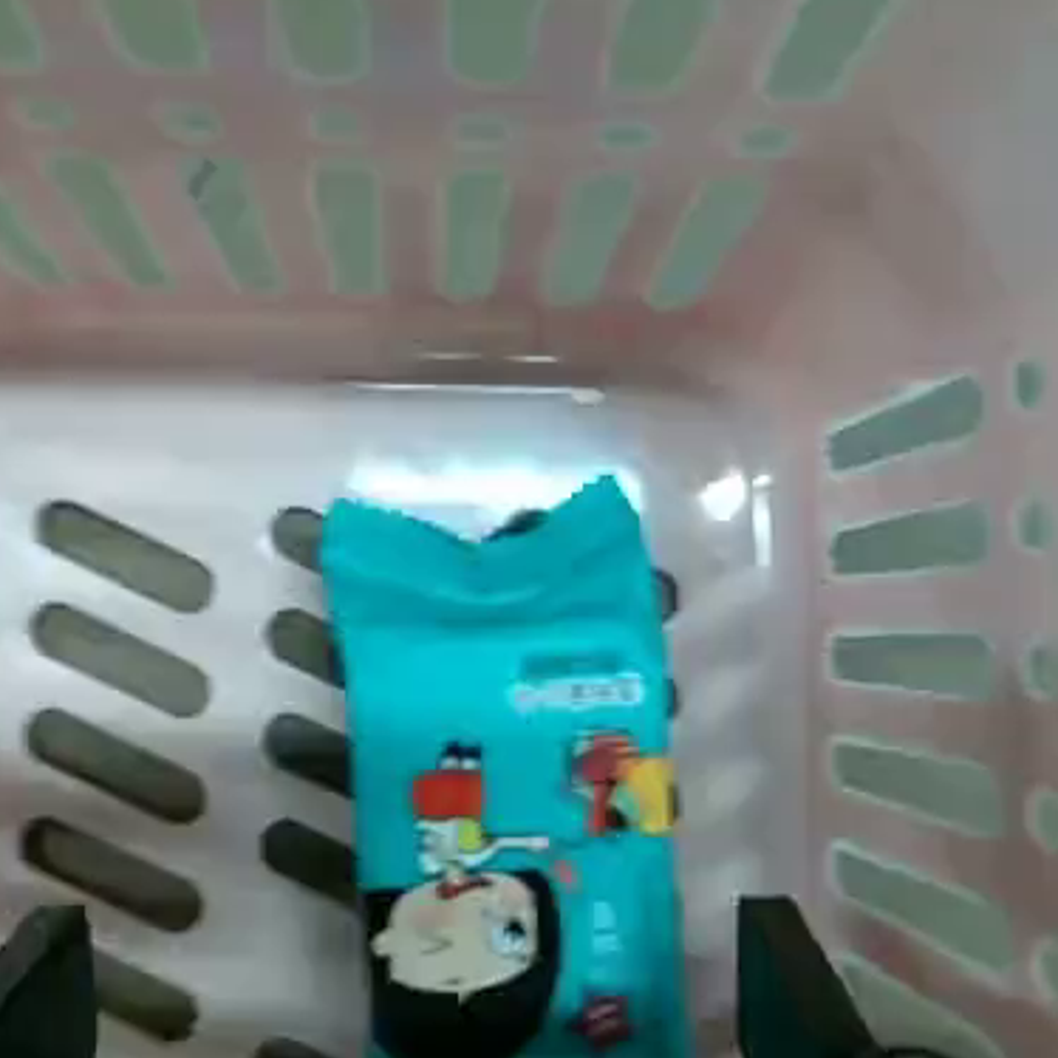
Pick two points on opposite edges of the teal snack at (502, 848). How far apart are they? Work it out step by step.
Physical size ≈ 4.5 cm
Endpoints: (359, 860), (672, 835)
Apparent size = sqrt((672 - 359)^2 + (860 - 835)^2) = 314 px
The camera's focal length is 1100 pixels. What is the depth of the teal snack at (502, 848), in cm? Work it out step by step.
Depth = focal length * physical size / apparent size = 1100 * 4.5 / 314 = 15.8 cm
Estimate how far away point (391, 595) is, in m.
0.165
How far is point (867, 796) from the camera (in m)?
0.163
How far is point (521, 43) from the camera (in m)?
0.109
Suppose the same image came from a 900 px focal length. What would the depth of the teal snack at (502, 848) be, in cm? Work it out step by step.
Depth = focal length * physical size / apparent size = 900 * 4.5 / 314 = 12.9 cm
